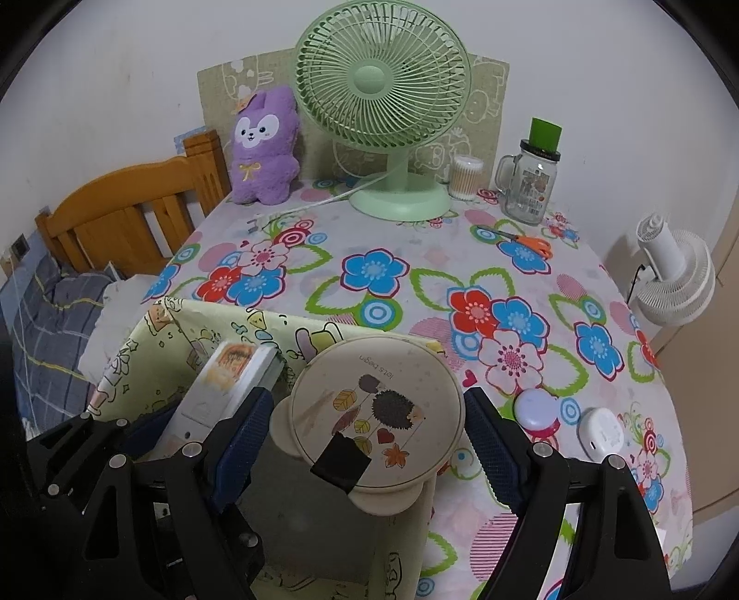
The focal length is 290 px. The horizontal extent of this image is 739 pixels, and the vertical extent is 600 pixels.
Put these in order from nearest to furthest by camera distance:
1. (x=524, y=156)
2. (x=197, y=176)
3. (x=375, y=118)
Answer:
(x=375, y=118)
(x=524, y=156)
(x=197, y=176)

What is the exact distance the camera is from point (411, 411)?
4.30 inches

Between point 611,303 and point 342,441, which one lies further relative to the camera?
point 611,303

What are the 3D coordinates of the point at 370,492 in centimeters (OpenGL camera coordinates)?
(0.1, -6.4, -9.0)

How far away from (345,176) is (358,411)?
20.75 inches

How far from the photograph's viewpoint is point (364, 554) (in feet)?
0.453

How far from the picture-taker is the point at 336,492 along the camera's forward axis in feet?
0.552

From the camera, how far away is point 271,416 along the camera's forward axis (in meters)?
0.113

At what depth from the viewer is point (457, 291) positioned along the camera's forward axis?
1.011 ft

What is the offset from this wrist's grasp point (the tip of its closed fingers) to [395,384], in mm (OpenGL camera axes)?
(11, 8, 12)

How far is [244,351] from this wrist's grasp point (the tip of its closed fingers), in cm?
8.2

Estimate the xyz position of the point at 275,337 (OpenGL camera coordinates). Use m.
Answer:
(-0.054, -0.013, -0.161)

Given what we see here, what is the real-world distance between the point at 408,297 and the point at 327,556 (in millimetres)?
254

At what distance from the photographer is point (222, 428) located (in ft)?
0.267

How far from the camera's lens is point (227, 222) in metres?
0.424

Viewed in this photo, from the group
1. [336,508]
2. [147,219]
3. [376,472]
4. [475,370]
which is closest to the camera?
[376,472]

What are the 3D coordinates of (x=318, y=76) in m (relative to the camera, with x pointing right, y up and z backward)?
(-0.056, 0.280, -0.240)

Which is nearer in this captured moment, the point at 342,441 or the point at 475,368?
the point at 342,441

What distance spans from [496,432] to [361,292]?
24.0 centimetres

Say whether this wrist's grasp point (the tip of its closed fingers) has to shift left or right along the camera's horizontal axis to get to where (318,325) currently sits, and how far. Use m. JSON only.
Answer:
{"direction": "left", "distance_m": 0.027}

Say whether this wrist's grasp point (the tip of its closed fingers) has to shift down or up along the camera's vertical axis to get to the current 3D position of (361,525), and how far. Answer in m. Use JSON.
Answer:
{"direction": "down", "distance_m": 0.103}

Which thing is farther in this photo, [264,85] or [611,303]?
[264,85]

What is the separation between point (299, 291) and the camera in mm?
311

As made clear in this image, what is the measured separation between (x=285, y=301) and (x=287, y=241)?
4.72 inches

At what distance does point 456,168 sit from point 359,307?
332 mm

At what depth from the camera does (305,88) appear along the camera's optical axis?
0.266 metres
